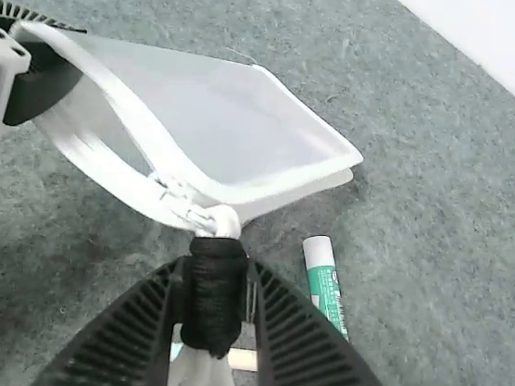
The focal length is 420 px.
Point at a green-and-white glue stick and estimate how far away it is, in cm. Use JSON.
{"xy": [328, 286], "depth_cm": 27.9}
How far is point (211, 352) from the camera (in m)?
0.128
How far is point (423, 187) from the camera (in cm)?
34.8
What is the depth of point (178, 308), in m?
0.118
